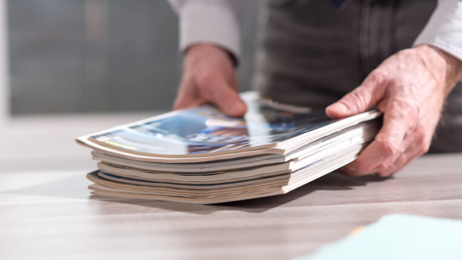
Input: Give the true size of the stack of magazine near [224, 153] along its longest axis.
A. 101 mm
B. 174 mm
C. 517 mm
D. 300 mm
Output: D
